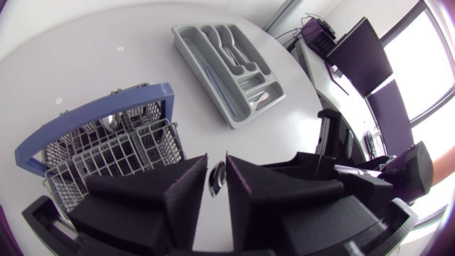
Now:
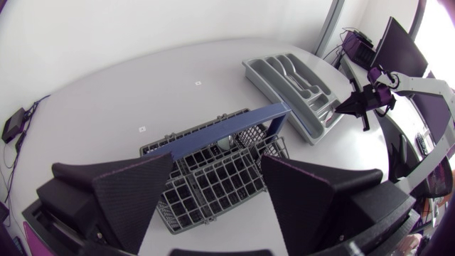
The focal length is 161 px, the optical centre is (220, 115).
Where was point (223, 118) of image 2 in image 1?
[117, 94]
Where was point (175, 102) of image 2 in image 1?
[92, 71]
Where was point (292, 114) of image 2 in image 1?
[215, 92]
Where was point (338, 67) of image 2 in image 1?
[291, 49]
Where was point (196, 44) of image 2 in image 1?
[134, 6]
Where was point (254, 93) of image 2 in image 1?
[178, 63]
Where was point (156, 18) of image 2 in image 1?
out of view
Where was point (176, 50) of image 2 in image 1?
[111, 13]
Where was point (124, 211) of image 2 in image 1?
on the gripper
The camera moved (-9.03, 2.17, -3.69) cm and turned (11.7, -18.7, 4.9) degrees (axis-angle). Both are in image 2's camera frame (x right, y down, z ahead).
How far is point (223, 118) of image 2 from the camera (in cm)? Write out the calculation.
Same point in image 1: (117, 94)
Lens distortion: too large to triangulate
Depth ≈ 29.3 cm
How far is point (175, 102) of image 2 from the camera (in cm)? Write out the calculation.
Same point in image 1: (92, 71)
Lens distortion: too large to triangulate
Depth ≈ 46.0 cm
